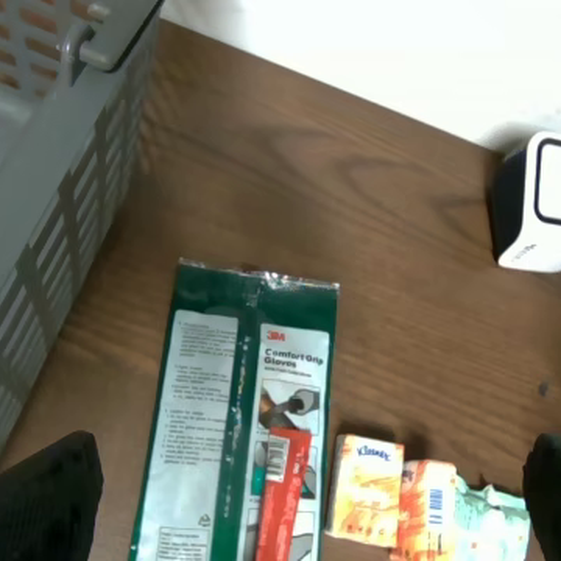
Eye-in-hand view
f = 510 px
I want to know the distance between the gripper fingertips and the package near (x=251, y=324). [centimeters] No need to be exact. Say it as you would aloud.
Thirty-three centimetres
